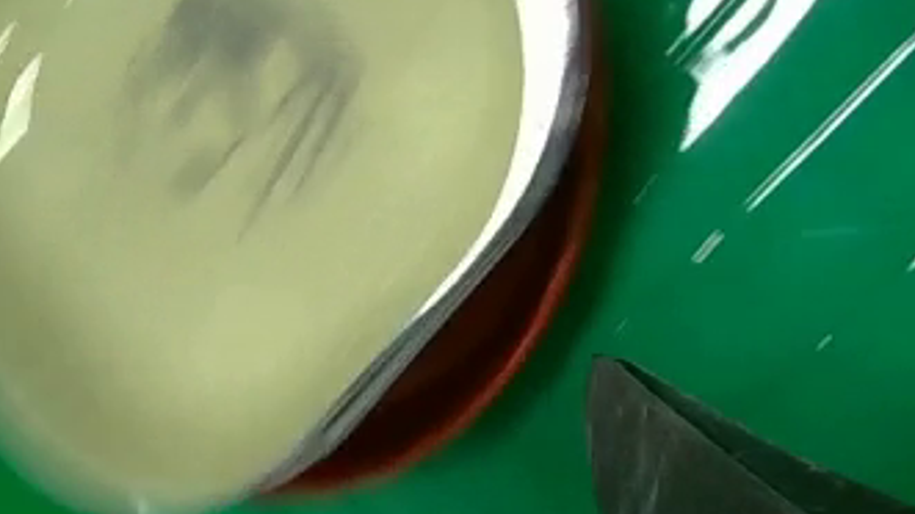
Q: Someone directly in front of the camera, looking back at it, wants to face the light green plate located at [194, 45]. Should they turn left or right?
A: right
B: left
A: A
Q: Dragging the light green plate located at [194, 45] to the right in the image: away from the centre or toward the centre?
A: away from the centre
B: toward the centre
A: B
